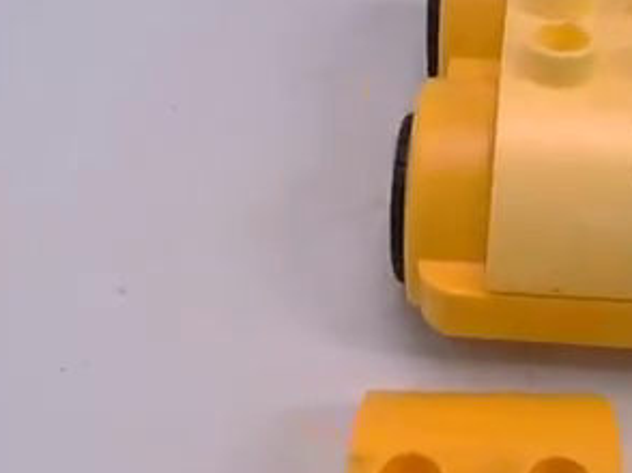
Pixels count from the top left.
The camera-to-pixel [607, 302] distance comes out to 11 centimeters.
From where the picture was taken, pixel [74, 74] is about 19 centimeters away.
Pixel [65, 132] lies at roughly 18 centimeters from the camera.
